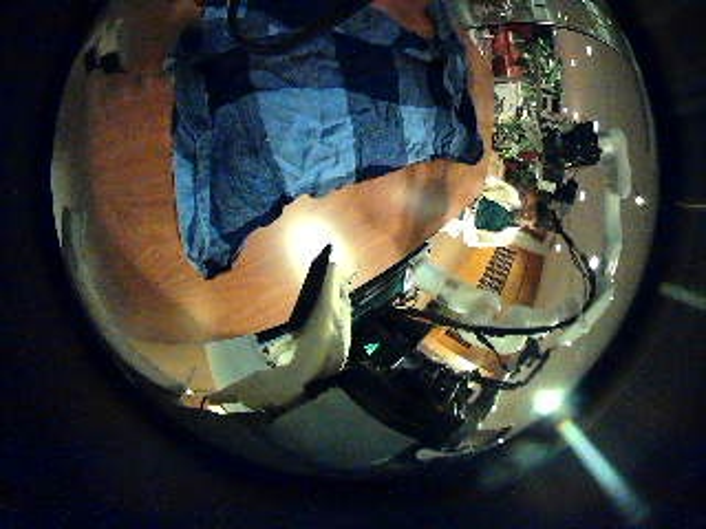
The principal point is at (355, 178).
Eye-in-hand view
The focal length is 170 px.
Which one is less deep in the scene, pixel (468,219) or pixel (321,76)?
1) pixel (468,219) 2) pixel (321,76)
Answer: 2)
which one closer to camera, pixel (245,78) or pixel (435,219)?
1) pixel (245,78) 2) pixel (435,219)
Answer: 1)
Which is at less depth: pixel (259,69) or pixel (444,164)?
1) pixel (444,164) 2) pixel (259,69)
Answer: 2)
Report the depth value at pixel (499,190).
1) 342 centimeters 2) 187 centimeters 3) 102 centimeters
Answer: 3)
